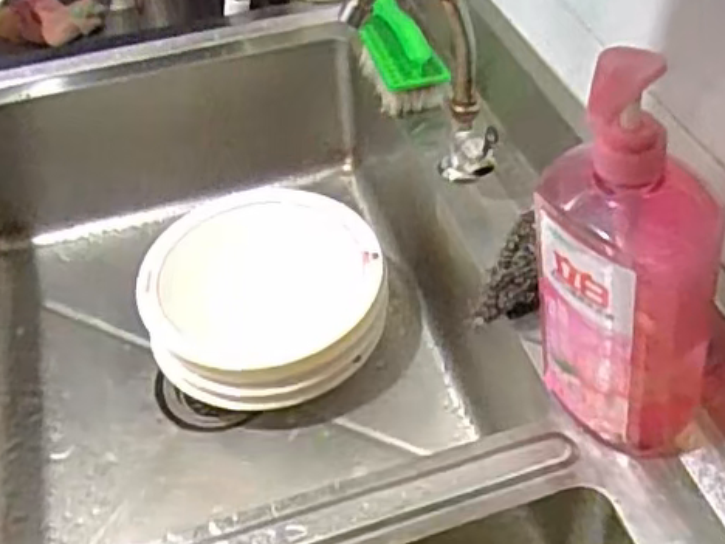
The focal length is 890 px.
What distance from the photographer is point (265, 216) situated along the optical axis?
848 mm

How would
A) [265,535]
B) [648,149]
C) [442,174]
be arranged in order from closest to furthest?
1. [648,149]
2. [265,535]
3. [442,174]

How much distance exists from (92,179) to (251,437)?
0.346m

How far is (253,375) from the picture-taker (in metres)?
0.742

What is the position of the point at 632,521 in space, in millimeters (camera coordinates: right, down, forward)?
(162, 147, 541)

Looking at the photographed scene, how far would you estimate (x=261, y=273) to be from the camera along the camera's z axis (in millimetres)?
829

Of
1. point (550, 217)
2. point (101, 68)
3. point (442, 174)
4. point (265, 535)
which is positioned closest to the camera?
point (550, 217)

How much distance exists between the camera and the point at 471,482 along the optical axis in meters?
0.551

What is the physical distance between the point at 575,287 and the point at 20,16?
88.7 centimetres

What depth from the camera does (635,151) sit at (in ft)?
1.353

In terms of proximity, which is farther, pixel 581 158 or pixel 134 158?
pixel 134 158

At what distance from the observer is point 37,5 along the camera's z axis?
1.113m

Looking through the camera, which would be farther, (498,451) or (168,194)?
(168,194)

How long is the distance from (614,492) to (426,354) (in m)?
0.311

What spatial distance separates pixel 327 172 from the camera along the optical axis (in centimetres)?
100.4

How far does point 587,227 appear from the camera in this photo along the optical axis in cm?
45.1

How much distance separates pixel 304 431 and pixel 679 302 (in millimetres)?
403

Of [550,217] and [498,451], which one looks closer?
[550,217]

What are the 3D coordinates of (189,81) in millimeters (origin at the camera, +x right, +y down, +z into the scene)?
(-179, -200, 925)

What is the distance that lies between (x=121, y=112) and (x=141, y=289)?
0.719 feet

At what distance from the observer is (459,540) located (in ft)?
2.053

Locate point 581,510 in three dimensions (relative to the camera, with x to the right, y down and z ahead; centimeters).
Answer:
(13.6, 14.5, 55.9)

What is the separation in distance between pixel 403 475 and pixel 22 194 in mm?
578
